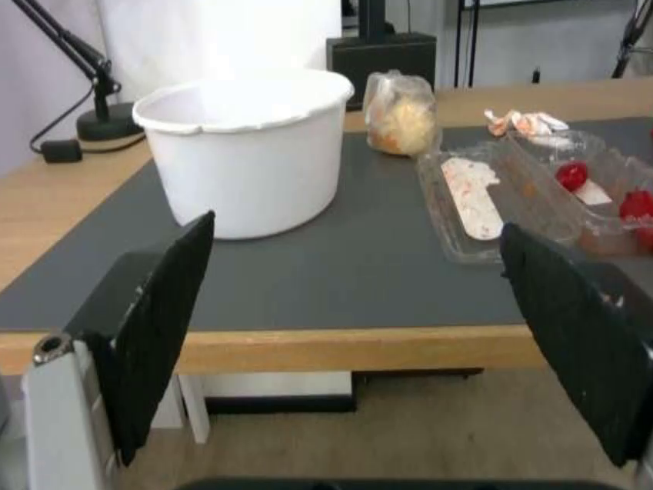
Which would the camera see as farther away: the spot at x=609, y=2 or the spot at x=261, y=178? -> the spot at x=609, y=2
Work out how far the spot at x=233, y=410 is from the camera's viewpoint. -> around 1303mm
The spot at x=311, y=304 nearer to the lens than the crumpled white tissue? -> yes
